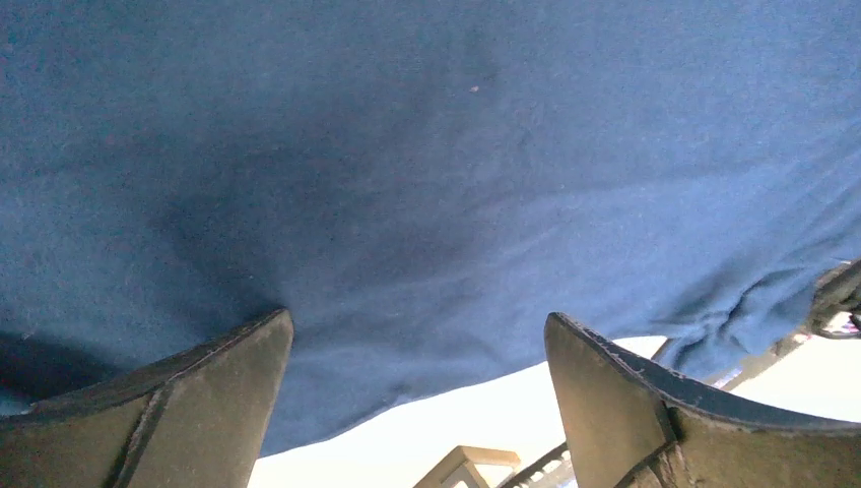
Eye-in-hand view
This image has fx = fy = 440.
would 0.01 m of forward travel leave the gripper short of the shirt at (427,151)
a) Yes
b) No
a) Yes
